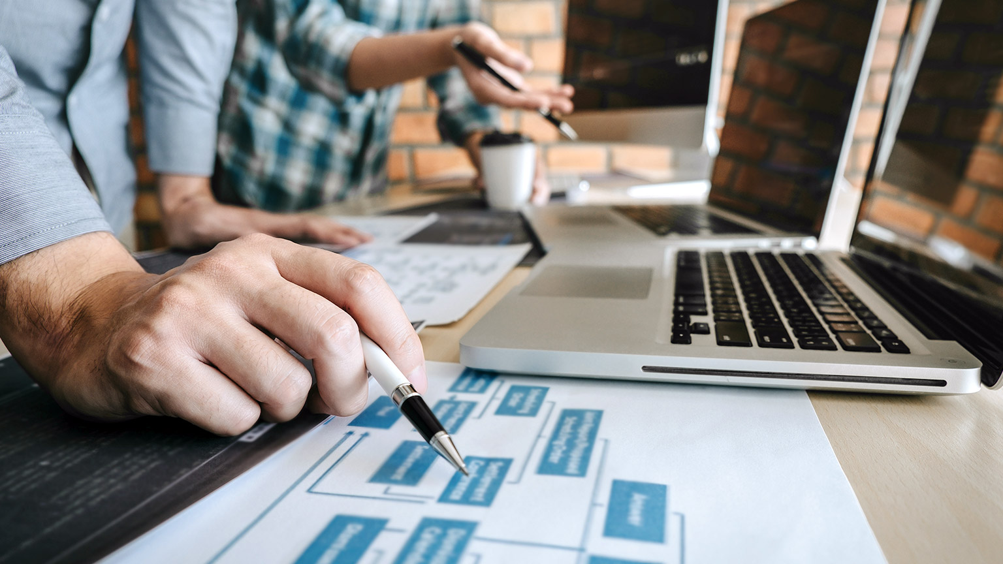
Looking at the laptop keyboard near (769, 313) and the flowchart printout near (542, 483), the camera sits closer to the flowchart printout.
The white paper coffee cup near (507, 171) is at a depth of seventy-three centimetres.
As far as I can tell, the white pen near (409, 403) is twenty-four centimetres from the camera.
